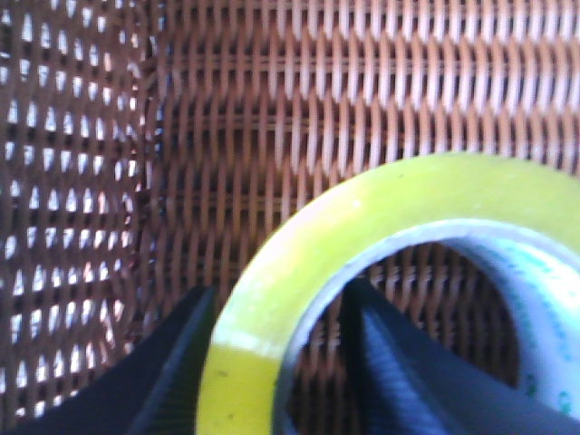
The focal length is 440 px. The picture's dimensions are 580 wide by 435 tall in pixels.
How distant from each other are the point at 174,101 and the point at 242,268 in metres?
0.063

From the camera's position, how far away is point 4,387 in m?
0.115

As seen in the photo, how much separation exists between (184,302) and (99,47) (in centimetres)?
9.5

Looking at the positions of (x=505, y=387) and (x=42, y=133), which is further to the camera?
(x=42, y=133)

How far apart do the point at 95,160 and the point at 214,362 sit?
8.5 centimetres

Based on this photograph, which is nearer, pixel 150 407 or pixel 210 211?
pixel 150 407

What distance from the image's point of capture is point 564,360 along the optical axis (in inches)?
4.61

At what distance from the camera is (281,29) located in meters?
0.159

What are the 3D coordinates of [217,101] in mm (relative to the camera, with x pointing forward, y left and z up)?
(156, 26, 34)

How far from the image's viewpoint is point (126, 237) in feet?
0.501

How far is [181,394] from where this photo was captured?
81 millimetres

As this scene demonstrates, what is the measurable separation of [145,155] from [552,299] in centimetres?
13.1

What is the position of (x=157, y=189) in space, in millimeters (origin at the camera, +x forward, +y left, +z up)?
(154, 46, 3)

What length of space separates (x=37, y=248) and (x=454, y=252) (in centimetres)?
12.7

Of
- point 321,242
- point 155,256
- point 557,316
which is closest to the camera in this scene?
point 321,242

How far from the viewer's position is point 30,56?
125mm

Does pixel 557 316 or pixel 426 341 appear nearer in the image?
pixel 426 341

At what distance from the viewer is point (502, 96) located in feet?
0.503

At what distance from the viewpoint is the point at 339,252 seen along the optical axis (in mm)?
88

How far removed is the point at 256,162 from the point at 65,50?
0.068m

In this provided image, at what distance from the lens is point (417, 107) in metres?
0.154

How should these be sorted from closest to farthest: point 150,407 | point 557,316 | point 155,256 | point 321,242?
point 150,407 → point 321,242 → point 557,316 → point 155,256

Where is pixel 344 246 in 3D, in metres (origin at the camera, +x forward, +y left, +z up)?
(0.088, -0.011, -0.010)
